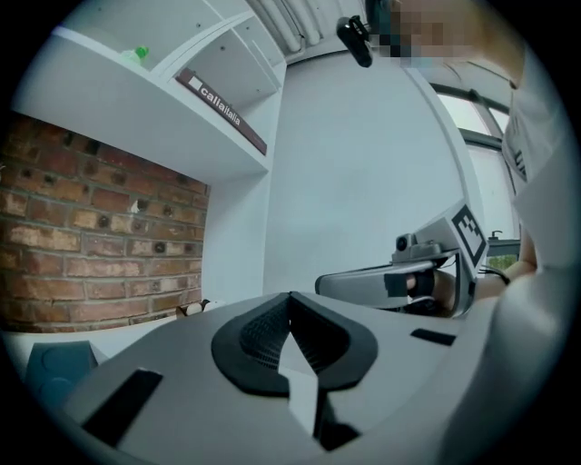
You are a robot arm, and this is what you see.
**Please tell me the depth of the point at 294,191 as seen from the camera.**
Around 316 millimetres

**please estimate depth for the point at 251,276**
Around 320 millimetres

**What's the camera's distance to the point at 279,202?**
Around 326 millimetres

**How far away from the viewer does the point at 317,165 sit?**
Around 305 millimetres

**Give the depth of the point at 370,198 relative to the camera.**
Around 259 millimetres

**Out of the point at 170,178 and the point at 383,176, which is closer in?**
The point at 383,176

